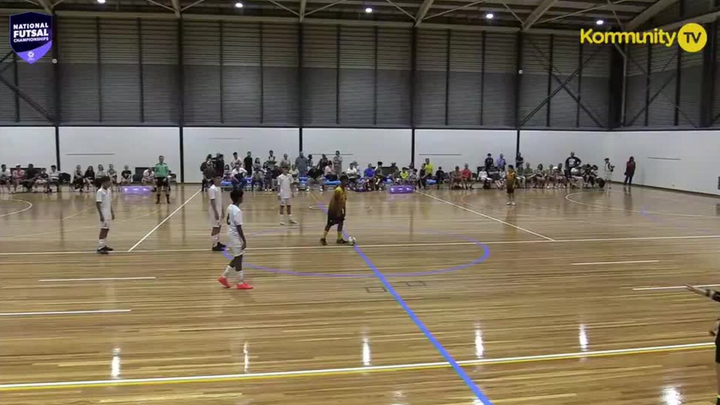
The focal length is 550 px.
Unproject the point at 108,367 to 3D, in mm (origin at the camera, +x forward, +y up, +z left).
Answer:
(5381, -1609, 2444)

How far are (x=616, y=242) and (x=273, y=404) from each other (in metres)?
10.1

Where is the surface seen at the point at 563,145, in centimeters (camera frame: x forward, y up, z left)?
(3002, 311, -1104)

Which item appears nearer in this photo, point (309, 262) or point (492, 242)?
point (309, 262)

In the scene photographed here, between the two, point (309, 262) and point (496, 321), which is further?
point (309, 262)

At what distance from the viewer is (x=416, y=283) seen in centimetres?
877

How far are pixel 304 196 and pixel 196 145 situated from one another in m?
7.71

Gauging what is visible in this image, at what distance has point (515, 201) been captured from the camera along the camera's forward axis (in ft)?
69.0

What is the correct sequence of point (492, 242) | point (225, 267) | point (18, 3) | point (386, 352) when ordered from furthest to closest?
point (18, 3), point (492, 242), point (225, 267), point (386, 352)

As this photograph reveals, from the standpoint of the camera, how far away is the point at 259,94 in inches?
1081

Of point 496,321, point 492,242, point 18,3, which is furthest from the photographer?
point 18,3

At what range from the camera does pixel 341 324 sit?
675 centimetres

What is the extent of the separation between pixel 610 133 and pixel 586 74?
135 inches

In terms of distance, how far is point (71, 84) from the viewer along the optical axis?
85.0ft

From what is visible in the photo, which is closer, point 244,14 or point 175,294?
point 175,294

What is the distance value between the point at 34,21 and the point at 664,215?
85.3 feet

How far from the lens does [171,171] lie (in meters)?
26.8

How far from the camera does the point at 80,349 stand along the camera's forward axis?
5.85 metres

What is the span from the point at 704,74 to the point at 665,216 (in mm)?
11605

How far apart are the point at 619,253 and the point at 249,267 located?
7.34 m

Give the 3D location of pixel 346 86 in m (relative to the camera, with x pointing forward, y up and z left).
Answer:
(28.00, 5.90, 0.66)

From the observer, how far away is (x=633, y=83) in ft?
95.6

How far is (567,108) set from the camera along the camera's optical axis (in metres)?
30.1
